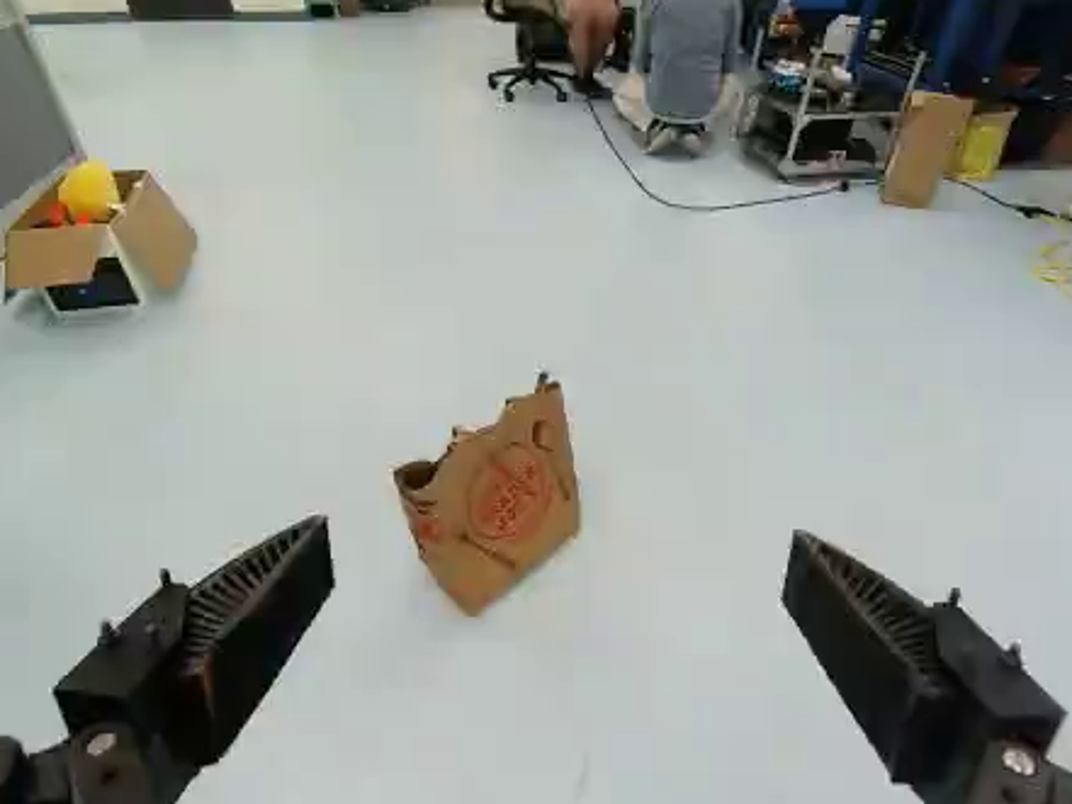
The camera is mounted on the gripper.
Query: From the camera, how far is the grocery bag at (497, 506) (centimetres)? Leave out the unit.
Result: 101
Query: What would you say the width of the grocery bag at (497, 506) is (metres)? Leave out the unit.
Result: 0.35
